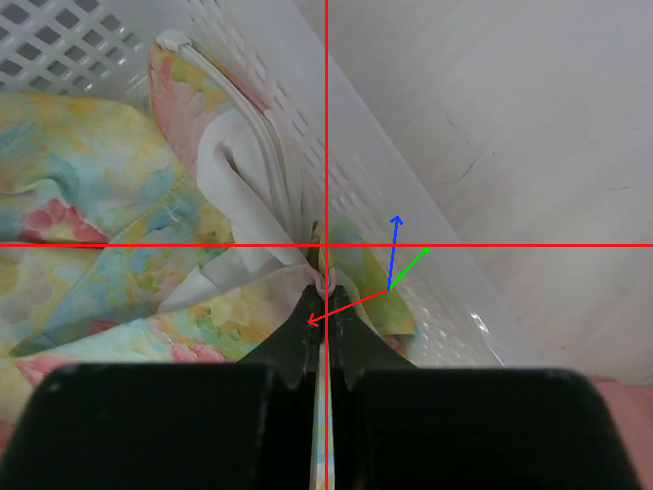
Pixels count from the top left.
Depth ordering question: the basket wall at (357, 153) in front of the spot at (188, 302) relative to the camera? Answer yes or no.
Yes.
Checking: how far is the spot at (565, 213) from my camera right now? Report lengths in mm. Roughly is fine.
It's roughly 220 mm from the lens.
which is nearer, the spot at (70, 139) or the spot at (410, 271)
The spot at (410, 271), it seems.
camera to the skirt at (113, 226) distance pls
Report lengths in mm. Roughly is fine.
Estimated at 199 mm.
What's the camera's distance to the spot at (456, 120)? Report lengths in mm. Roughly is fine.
Its depth is about 213 mm.
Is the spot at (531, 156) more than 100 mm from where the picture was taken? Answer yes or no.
Yes.
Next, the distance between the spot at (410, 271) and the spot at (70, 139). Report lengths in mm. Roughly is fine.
Close to 173 mm.
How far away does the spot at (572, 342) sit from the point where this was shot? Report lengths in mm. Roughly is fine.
Somewhere near 233 mm.
